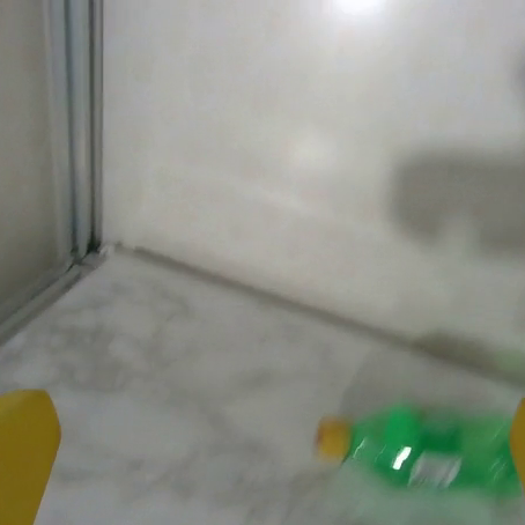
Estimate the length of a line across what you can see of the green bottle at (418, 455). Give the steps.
Real size ≈ 5.3 cm
Endpoints: (416, 487), (423, 411)
Size in the image = √((423 − 416)² + (487 − 411)²) = 76 px
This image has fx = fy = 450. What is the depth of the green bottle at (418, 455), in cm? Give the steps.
Depth = focal length × real size ÷ size in the image = 450 × 5.3 ÷ 76 = 31.4 cm
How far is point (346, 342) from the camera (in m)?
0.472
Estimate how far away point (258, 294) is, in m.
0.525
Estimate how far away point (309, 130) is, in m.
0.427
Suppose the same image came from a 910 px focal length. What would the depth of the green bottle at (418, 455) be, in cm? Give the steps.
Depth = focal length × real size ÷ size in the image = 910 × 5.3 ÷ 76 = 63.5 cm
